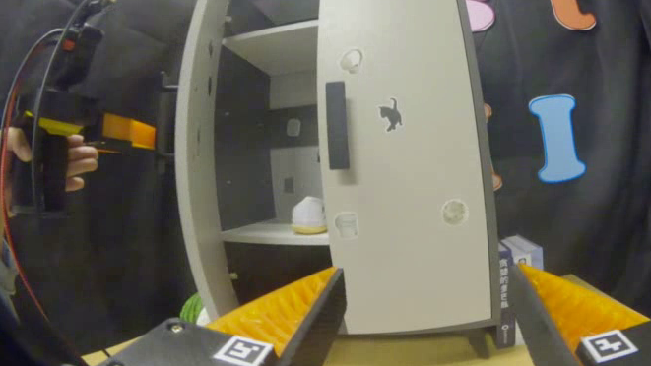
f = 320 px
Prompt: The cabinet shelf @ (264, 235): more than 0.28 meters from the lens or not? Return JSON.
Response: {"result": true}

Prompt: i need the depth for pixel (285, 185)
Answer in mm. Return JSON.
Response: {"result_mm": 875}

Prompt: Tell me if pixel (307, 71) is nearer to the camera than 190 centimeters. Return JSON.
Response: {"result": true}

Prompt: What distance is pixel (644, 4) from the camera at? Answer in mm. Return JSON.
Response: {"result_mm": 501}

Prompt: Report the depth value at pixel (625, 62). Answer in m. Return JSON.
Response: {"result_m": 0.611}

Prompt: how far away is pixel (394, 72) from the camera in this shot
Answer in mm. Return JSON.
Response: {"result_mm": 470}

